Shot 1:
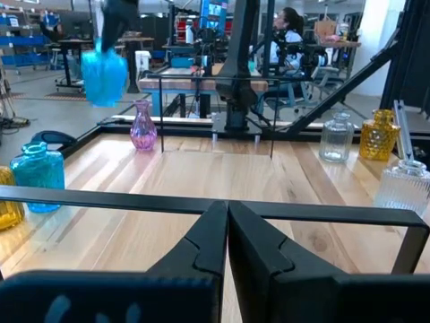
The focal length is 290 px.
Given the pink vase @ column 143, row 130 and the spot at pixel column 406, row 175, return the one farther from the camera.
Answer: the pink vase @ column 143, row 130
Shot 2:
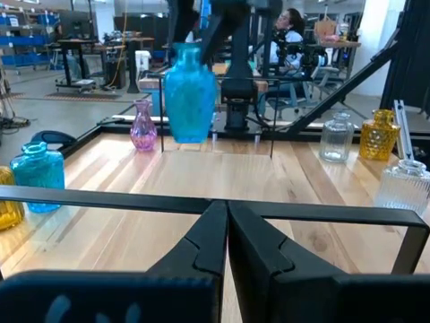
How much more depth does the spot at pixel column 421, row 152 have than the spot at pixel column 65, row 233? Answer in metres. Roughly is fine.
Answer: 0.3 m
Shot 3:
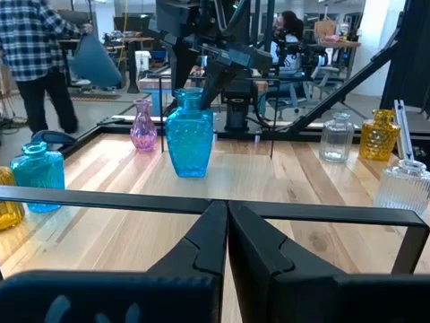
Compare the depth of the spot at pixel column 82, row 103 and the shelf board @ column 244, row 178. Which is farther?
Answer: the spot at pixel column 82, row 103
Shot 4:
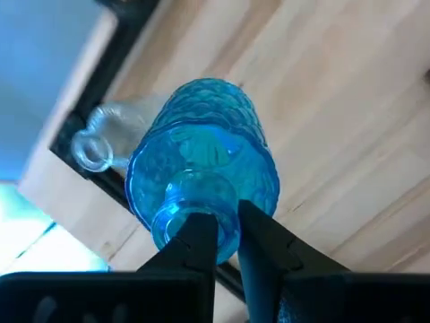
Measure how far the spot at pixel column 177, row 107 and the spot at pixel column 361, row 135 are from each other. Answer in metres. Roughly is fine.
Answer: 0.2 m
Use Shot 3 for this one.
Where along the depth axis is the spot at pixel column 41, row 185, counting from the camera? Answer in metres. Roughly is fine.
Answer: 0.4 m
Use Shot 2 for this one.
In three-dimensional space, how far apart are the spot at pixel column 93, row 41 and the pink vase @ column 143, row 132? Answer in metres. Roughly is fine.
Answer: 5.2 m
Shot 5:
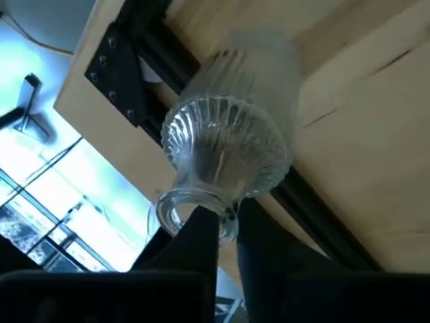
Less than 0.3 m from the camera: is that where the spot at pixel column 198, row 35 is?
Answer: yes
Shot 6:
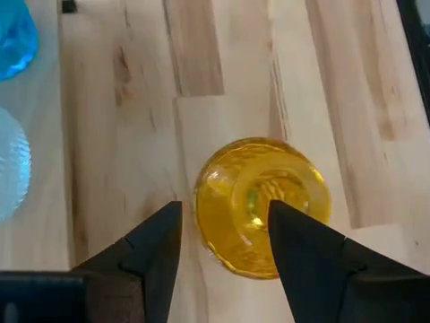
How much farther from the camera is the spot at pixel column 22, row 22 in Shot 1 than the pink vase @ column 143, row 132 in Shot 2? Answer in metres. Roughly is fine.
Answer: 4.0 m
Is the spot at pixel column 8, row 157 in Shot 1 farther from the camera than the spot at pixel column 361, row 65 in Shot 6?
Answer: yes
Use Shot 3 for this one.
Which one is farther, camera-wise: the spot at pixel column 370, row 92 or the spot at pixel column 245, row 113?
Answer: the spot at pixel column 370, row 92
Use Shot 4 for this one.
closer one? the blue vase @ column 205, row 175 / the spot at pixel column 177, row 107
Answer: the blue vase @ column 205, row 175
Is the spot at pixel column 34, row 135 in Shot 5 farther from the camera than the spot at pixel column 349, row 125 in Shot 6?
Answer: yes
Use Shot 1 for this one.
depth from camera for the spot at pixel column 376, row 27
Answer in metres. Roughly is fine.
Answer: 4.6 m
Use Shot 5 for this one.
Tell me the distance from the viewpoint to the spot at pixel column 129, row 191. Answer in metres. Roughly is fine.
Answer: 2.0 m
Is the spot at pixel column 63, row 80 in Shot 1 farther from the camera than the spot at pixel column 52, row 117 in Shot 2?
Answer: yes
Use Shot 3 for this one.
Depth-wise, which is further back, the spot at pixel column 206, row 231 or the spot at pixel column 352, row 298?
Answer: the spot at pixel column 206, row 231
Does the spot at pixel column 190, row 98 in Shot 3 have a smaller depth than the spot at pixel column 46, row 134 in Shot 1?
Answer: yes
